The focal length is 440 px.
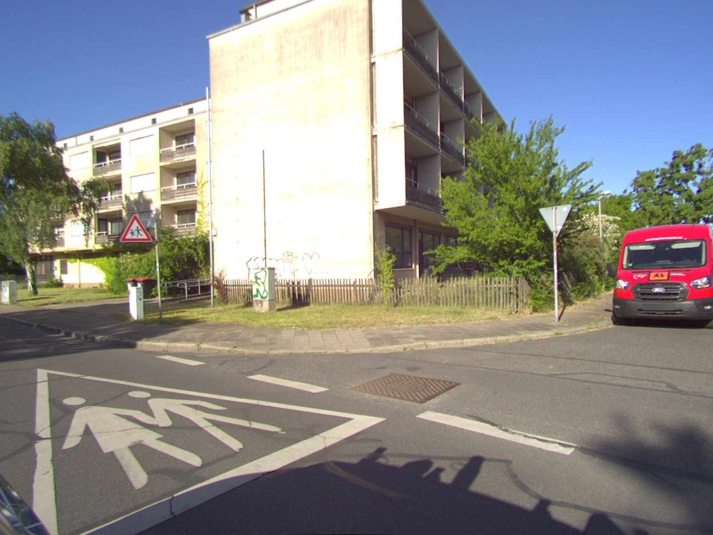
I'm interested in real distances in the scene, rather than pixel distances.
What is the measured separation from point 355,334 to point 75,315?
12164mm

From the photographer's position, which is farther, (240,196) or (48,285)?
(48,285)

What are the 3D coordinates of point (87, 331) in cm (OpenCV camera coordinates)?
(-729, 168, 1193)

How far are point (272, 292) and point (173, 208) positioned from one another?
23745 millimetres

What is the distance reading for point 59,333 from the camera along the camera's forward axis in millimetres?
12198

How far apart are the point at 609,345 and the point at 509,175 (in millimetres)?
6098

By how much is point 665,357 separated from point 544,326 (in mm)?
3635

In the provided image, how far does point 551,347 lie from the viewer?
8011 millimetres

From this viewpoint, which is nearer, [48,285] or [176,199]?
[176,199]

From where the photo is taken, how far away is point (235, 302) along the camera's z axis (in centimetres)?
1697

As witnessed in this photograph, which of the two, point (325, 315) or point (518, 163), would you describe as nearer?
point (518, 163)

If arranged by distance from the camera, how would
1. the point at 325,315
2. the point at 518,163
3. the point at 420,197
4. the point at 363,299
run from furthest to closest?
the point at 420,197 → the point at 363,299 → the point at 325,315 → the point at 518,163

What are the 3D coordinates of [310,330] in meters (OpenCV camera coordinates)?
(-1.08, 1.44, 10.44)

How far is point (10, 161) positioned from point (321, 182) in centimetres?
1709

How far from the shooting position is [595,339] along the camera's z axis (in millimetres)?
8762

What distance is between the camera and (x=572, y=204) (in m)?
11.7

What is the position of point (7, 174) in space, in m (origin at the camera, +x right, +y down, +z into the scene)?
(-19.30, -5.02, 24.27)

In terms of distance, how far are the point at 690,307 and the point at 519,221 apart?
182 inches

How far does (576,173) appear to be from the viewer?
11888mm

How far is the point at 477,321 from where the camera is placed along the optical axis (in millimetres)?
11170

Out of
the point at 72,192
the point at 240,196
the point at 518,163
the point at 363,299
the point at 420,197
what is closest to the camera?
the point at 518,163

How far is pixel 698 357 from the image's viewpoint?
6788 millimetres

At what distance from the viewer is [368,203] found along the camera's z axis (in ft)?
55.5
